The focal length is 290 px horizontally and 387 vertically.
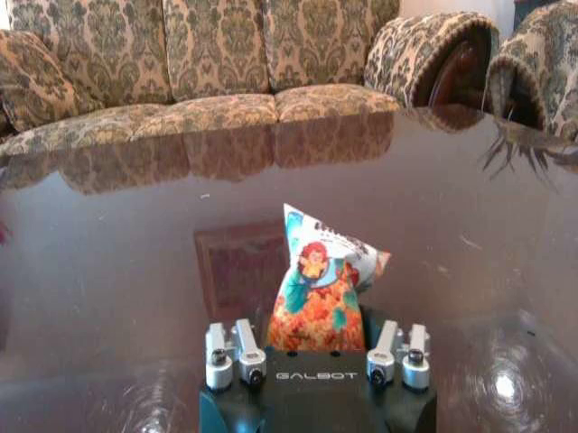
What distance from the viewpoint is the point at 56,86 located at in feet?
4.172

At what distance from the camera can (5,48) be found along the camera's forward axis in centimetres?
115.4

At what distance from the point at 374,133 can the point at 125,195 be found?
1.644ft

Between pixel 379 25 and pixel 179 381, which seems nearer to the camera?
pixel 179 381

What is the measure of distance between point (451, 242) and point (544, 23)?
980 mm

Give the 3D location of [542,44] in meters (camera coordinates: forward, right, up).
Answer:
(0.889, 0.759, 0.403)

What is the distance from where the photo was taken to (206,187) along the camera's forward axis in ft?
1.548

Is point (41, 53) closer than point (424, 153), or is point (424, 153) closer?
point (424, 153)

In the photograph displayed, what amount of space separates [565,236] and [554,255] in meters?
0.036

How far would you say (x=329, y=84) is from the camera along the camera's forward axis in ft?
5.096

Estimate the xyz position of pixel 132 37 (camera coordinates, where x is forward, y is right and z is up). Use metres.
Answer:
(1.484, -0.819, 0.704)

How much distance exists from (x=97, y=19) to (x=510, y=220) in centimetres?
182.8

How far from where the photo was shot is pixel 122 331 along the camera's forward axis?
0.222 m

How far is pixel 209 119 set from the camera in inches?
42.50

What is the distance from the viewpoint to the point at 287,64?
1.546 m

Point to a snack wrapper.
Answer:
(323, 290)

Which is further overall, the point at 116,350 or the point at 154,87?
the point at 154,87

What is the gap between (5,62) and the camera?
3.716 ft
